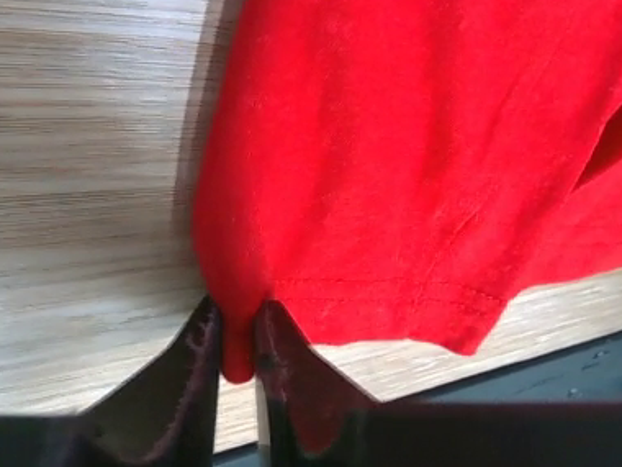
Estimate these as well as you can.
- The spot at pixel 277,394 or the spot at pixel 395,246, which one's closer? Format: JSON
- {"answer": "spot at pixel 277,394"}
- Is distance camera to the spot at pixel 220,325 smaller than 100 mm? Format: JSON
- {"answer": false}
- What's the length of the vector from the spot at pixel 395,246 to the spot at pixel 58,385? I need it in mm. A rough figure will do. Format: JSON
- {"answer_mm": 85}
